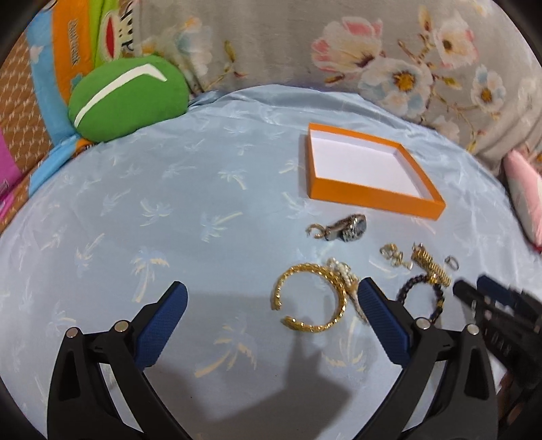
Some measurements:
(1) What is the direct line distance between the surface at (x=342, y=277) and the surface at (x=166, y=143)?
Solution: about 0.375 metres
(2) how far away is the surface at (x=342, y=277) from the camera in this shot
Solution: about 0.162 metres
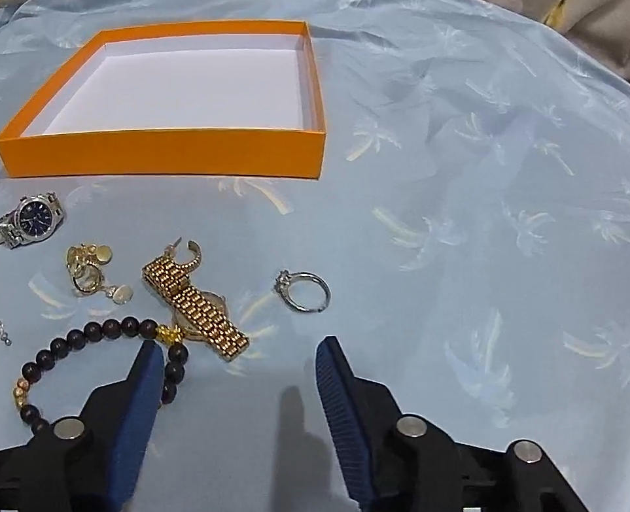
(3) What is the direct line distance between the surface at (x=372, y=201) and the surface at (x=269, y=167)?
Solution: about 0.061 metres
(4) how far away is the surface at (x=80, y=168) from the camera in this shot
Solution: about 0.210 metres
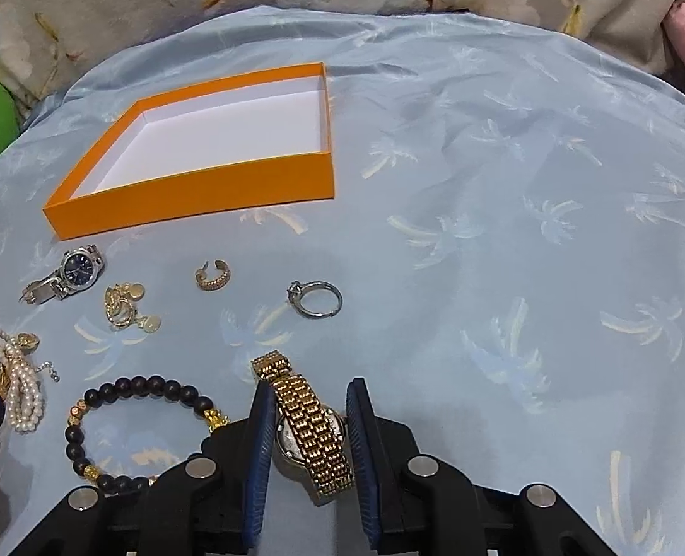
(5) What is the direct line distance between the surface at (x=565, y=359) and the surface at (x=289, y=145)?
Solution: about 0.238 metres
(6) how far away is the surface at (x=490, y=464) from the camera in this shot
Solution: about 0.116 metres
